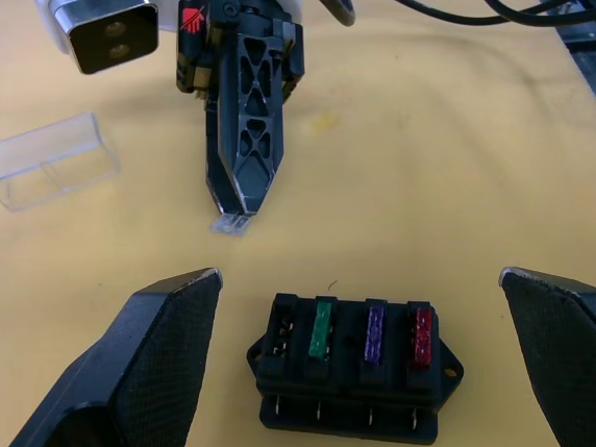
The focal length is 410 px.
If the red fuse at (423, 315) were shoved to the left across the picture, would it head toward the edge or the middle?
The middle.
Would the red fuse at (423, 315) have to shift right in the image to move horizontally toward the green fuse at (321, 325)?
No.
